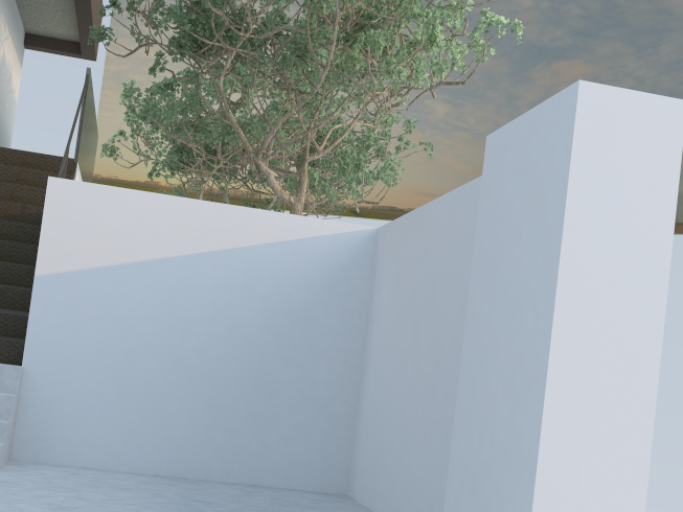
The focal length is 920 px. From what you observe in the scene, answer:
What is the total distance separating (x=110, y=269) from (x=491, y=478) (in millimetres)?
4162

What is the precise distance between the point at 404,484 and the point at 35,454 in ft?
9.62

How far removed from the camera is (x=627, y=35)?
2043 centimetres

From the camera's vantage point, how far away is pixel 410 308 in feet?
21.7

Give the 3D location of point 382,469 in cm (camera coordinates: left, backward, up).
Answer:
(-30, -666, -156)

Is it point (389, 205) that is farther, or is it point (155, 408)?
point (389, 205)

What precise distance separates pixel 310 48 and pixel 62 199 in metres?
3.18

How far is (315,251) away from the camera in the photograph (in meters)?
7.68

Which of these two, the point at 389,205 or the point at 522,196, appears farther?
the point at 389,205

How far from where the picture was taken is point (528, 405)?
3.81 m

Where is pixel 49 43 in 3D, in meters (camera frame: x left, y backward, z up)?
(4.05, -12.88, 2.95)

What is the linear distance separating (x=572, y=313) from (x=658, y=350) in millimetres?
404

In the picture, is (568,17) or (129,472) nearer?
(129,472)

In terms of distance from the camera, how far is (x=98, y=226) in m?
7.29

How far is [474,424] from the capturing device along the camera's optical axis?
14.3 feet

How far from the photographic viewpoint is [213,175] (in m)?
16.1

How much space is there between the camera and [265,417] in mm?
7429

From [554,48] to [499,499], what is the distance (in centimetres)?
1839

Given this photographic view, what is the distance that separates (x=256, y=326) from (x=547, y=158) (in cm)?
392

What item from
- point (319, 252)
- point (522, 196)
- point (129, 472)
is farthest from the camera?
point (319, 252)

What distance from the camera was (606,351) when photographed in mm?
3772

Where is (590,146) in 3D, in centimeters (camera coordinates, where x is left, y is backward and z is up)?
(-101, -385, 44)

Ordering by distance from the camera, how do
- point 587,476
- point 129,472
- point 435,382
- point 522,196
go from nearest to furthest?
point 587,476 < point 522,196 < point 435,382 < point 129,472
